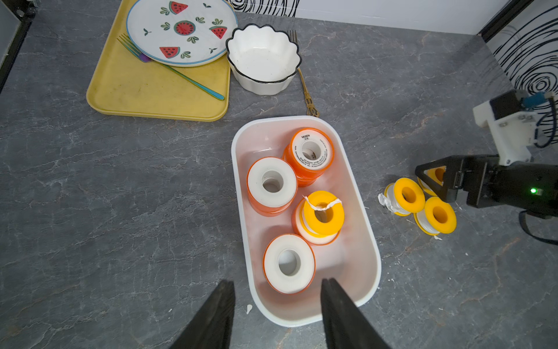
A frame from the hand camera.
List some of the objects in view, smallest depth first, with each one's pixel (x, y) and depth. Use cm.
orange tape roll: [289, 265]; 27.3 cm
orange tape roll: [299, 227]; 27.9 cm
white plastic bin: [353, 259]; 28.2 cm
orange tape roll: [272, 186]; 29.2 cm
orange tape roll: [309, 152]; 30.7 cm
yellow tray: [121, 84]; 34.1 cm
teal fork: [124, 39]; 36.8 cm
gold fork: [311, 110]; 38.9 cm
white scalloped bowl: [264, 60]; 40.6 cm

